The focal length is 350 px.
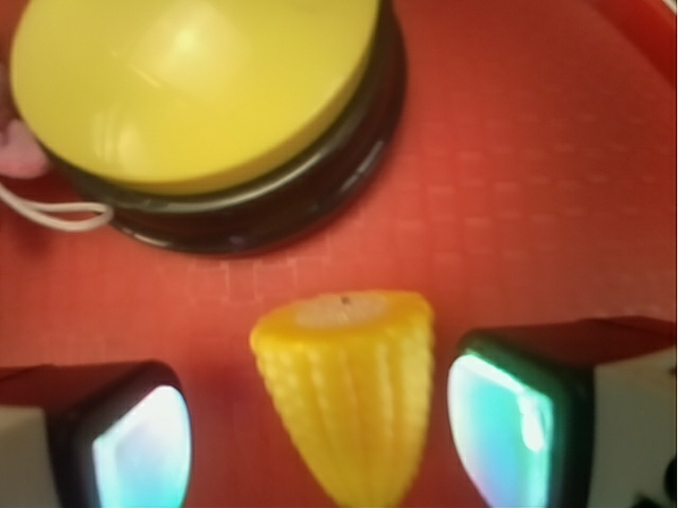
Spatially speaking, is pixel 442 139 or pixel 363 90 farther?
pixel 442 139

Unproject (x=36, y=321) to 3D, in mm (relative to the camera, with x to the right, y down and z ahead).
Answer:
(-75, 16, 86)

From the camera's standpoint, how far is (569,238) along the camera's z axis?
8.4 centimetres

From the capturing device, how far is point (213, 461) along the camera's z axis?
8.1 centimetres

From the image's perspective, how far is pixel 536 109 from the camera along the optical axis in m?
0.09

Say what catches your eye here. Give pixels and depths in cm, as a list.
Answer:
- yellow button [191,95]: 5.4 cm
- small yellow toy corn cob [350,386]: 5.7 cm

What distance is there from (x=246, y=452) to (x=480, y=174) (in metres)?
0.09

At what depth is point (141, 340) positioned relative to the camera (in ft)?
0.28

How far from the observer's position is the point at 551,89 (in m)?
0.09

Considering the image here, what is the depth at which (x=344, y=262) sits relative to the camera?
0.09 meters

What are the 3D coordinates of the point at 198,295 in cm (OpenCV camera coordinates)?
(-3.0, 0.9, 8.6)

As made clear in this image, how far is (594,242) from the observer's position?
0.08m

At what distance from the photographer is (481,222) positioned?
8.5 centimetres

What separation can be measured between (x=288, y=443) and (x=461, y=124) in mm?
90

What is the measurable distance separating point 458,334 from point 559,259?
0.03 metres

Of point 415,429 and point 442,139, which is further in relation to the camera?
point 442,139

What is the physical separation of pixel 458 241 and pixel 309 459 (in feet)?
0.19
